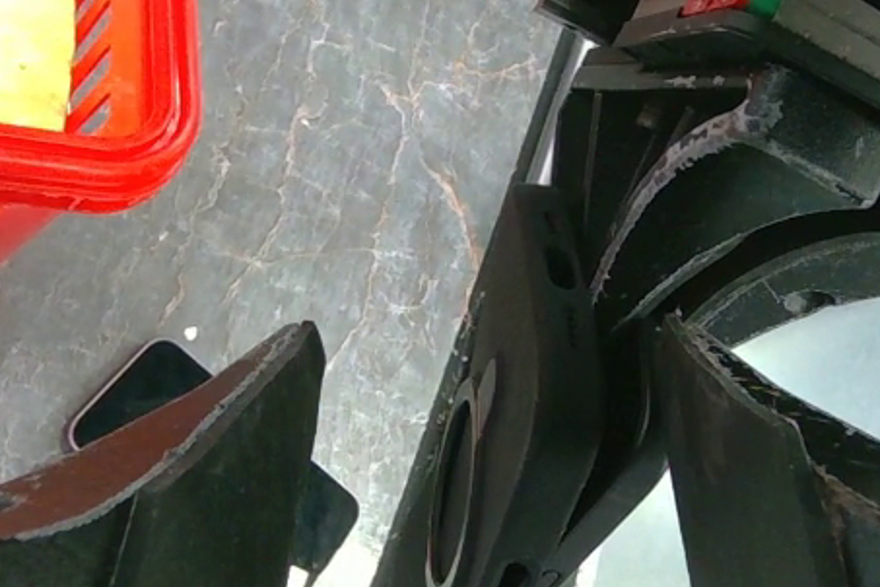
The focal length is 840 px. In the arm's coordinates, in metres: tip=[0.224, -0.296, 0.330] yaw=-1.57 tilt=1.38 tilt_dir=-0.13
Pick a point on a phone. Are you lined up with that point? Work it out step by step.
Phone: pixel (162, 374)
Where the gripper would land if lowered straight down: (106, 529)
Error right in the picture ~ 0.011 m
Error up in the picture ~ 0.075 m
Picture right, in the arm's axes = (cos(yaw), sin(yaw)) = (cos(-1.57), sin(-1.57)) = (0.001, -1.000)
Picture up, in the arm's axes = (-sin(yaw), cos(yaw)) = (1.000, 0.001)
Move = error right * picture right + error up * picture up = 0.011 * (0.001, -1.000) + 0.075 * (1.000, 0.001) = (0.075, -0.011) m
Target = tip + move = (0.224, -0.296) + (0.075, -0.011) = (0.299, -0.307) m
Length of the move = sqrt(0.075**2 + (-0.011)**2) = 0.076 m
Lined up (within 0.02 m)? 0.076 >= 0.02, so no
